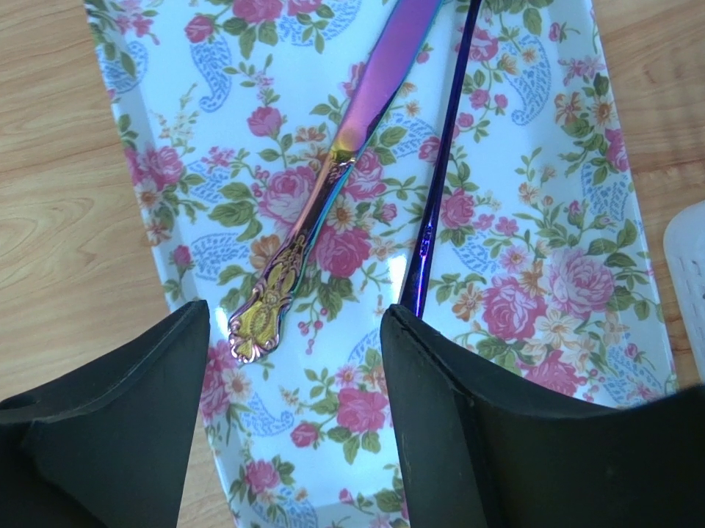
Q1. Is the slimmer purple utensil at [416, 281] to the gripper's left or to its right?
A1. Right.

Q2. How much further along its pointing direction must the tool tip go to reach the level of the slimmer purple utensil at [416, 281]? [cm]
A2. 5.5 centimetres.

